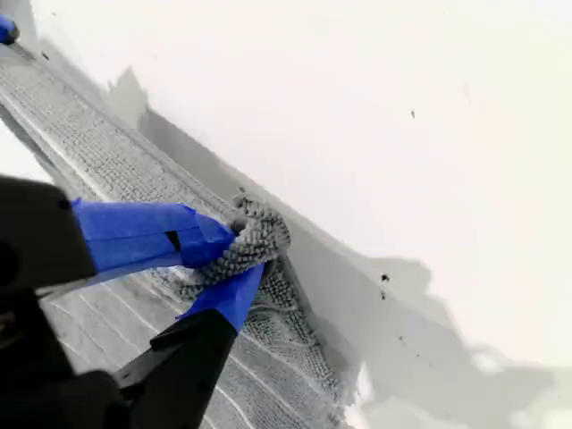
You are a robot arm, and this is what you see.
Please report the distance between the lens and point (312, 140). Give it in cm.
13.5 cm.

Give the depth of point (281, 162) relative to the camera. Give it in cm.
14.7 cm.

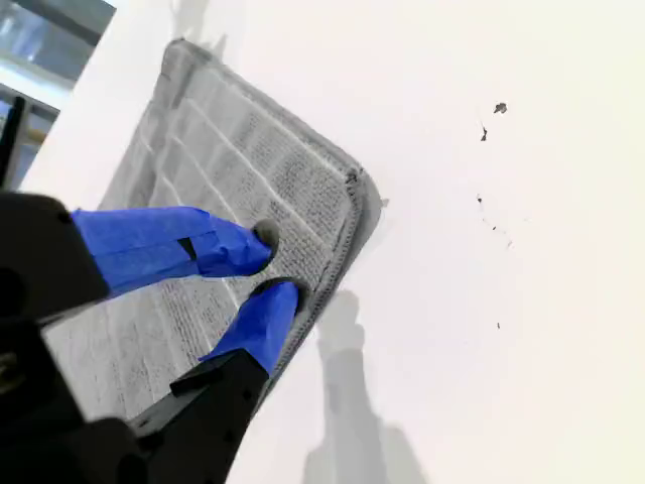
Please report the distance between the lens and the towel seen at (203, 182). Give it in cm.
28.4 cm.

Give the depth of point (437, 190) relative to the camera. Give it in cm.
15.1 cm.

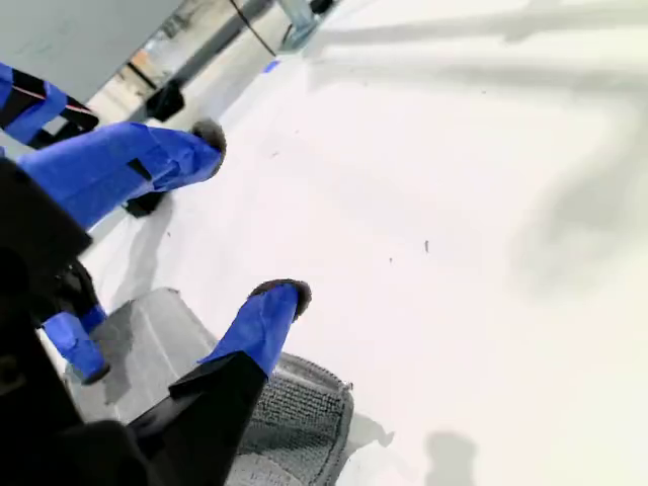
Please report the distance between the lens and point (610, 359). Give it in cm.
17.2 cm.

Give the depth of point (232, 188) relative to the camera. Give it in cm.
52.5 cm.

